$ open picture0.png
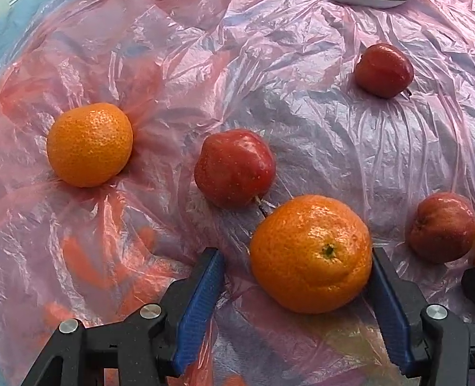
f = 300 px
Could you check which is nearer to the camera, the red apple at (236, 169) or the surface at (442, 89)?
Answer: the red apple at (236, 169)
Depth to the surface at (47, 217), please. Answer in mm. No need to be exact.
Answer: 115 mm
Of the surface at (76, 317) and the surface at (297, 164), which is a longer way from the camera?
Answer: the surface at (297, 164)
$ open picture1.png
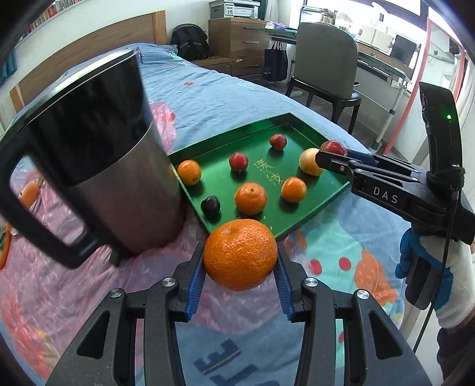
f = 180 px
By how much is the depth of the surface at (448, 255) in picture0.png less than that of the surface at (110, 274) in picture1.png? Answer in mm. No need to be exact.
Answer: 94 mm
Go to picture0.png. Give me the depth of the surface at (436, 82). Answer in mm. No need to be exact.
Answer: 157 mm
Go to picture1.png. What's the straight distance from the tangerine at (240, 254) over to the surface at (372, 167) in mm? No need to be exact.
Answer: 128 mm
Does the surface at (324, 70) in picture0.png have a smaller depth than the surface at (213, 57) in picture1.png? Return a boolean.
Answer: true
